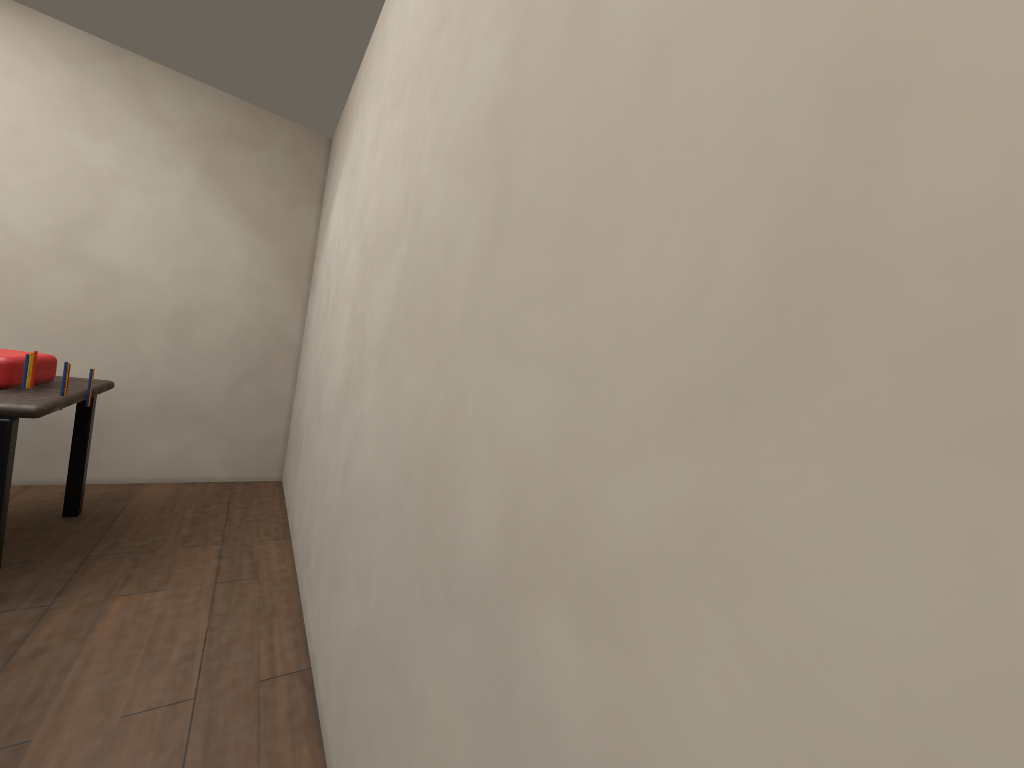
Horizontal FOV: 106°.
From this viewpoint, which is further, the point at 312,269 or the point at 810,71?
the point at 312,269

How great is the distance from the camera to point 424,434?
73.9 centimetres

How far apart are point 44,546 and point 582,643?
2.594 m

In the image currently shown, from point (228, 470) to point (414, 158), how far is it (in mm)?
2773

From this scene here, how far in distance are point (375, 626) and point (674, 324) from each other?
2.900 ft

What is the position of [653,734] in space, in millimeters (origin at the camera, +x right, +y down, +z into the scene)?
(108, 266, 295)

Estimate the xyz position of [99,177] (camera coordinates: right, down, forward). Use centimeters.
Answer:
(-241.4, -120.8, 227.2)

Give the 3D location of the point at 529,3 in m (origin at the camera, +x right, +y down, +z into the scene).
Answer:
(0.027, -0.584, 0.596)

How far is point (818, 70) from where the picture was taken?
25.5cm

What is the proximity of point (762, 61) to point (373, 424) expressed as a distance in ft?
3.280

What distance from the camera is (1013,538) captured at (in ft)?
0.558

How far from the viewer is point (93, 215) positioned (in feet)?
7.468

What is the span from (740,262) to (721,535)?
7.71 inches

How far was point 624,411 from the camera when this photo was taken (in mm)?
354

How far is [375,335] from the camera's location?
1.137 metres

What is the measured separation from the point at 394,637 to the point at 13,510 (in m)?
2.623

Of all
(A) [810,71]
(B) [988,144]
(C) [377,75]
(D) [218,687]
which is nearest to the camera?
(B) [988,144]

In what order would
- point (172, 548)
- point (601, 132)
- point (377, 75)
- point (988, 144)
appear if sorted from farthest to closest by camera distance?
1. point (172, 548)
2. point (377, 75)
3. point (601, 132)
4. point (988, 144)

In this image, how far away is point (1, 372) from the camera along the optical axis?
1464 millimetres

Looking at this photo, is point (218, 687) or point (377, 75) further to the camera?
point (377, 75)

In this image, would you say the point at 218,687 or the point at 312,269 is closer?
the point at 218,687

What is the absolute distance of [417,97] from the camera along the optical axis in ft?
3.492

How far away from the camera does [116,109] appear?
2278 millimetres
